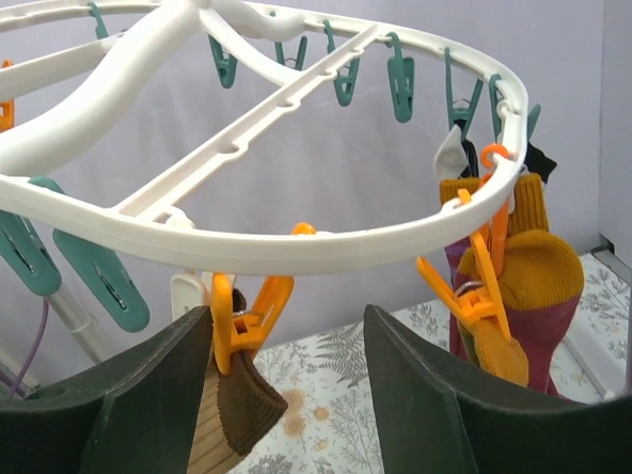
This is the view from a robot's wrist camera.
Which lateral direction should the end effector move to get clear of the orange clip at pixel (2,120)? right
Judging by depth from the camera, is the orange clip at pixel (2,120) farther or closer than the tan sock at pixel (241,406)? farther
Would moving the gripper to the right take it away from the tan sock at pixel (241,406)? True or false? True
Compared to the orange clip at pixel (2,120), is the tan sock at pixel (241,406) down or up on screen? down
